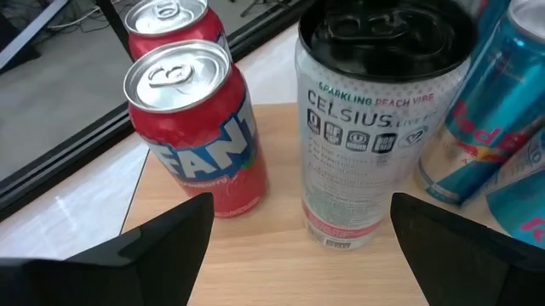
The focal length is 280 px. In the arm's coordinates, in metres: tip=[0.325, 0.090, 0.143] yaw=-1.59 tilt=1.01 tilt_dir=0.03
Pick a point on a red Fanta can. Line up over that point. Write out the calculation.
Red Fanta can: pixel (197, 127)
Going straight down, the gripper lands at: (300, 272)
Error right in the picture ≈ -0.047 m
Error up in the picture ≈ 0.038 m
Picture right, in the arm's axes = (cos(yaw), sin(yaw)) = (cos(-1.59), sin(-1.59)) = (-0.019, -1.000)
Picture up, in the arm's axes = (-sin(yaw), cos(yaw)) = (1.000, -0.019)
Move = error right * picture right + error up * picture up = -0.047 * (-0.019, -1.000) + 0.038 * (1.000, -0.019) = (0.039, 0.046) m
Target = tip + move = (0.325, 0.090) + (0.039, 0.046) = (0.364, 0.136) m
Length of the move = sqrt(0.039^2 + 0.046^2) = 0.060 m
Lined up already (within 0.02 m)? 0.060 >= 0.02, so no
